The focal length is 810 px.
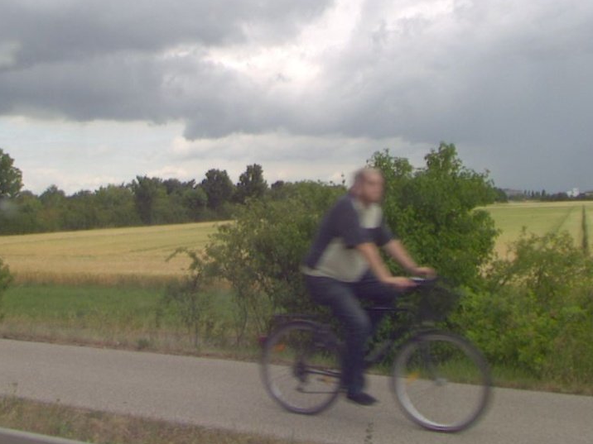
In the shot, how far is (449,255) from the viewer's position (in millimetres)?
9276

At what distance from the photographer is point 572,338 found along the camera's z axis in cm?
931

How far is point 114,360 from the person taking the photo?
8.70 m

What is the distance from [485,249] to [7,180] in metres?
73.9

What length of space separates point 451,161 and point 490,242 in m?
1.06

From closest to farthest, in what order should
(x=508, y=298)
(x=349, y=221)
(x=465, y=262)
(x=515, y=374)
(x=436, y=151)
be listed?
(x=349, y=221)
(x=515, y=374)
(x=465, y=262)
(x=508, y=298)
(x=436, y=151)

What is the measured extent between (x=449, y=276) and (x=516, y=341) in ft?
3.25

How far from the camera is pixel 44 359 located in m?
8.71

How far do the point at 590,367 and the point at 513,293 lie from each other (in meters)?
1.35

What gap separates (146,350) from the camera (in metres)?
9.32

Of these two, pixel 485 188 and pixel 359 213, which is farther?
pixel 485 188

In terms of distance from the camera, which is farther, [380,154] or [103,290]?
[103,290]

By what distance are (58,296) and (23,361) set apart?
16.6m

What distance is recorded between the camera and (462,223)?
987cm

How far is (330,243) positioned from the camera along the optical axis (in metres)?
5.94

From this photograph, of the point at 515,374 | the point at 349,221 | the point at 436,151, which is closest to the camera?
the point at 349,221

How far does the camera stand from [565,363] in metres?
8.81

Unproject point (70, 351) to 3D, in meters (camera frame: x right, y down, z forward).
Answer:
(-2.60, 1.44, 9.10)

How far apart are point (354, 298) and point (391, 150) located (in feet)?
12.5

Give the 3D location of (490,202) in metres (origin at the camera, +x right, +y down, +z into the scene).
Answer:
(2.25, -0.23, 9.93)

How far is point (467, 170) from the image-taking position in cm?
953

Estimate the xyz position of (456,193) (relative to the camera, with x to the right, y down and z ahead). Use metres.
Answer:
(1.78, -0.32, 9.53)

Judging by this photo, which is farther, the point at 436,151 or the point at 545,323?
the point at 436,151
